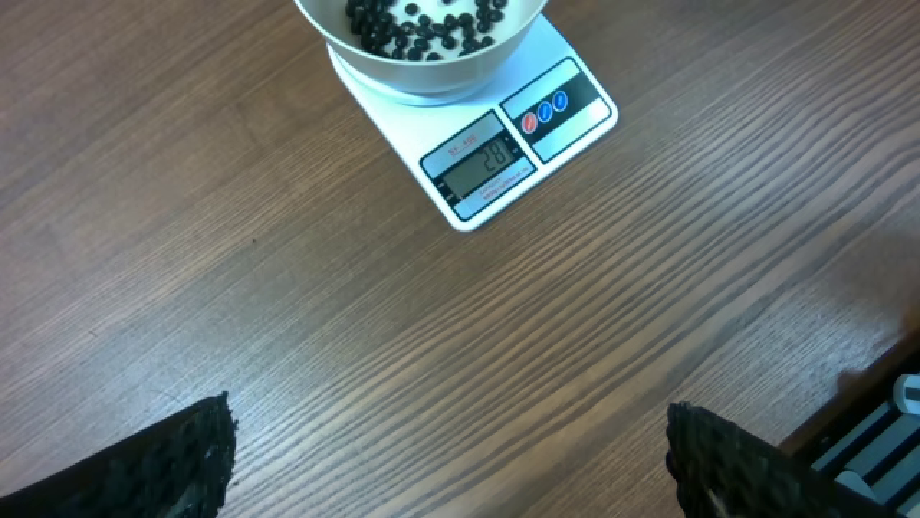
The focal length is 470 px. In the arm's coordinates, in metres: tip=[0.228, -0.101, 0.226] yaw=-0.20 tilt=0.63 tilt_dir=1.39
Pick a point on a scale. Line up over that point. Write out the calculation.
Scale: at (495, 158)
Where the gripper would land: (467, 367)
Gap right in the picture ≈ 0.020 m
Gap up in the picture ≈ 0.146 m
Picture right, in the arm's axes = (cos(yaw), sin(yaw)) = (cos(-0.20), sin(-0.20)) = (0.980, -0.199)
Picture up, in the arm's axes = (-sin(yaw), cos(yaw)) = (0.199, 0.980)
Move = gap right × picture right + gap up × picture up = 0.020 × (0.980, -0.199) + 0.146 × (0.199, 0.980) = (0.049, 0.139) m
Target = tip + move = (0.228, -0.101) + (0.049, 0.139) = (0.277, 0.038) m
Length of the move = √(0.049² + 0.139²) = 0.147 m
Already lined up (within 0.02 m)? 0.147 ≥ 0.02, so no
